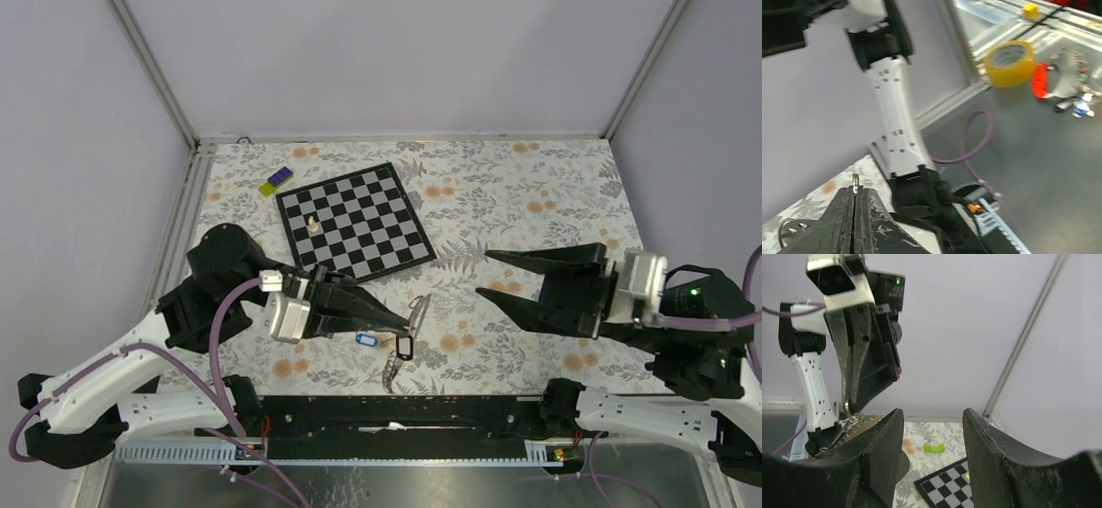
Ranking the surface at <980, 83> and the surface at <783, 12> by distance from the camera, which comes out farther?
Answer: The surface at <980, 83>
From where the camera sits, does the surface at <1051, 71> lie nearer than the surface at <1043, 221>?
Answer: No
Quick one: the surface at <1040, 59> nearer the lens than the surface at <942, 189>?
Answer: No
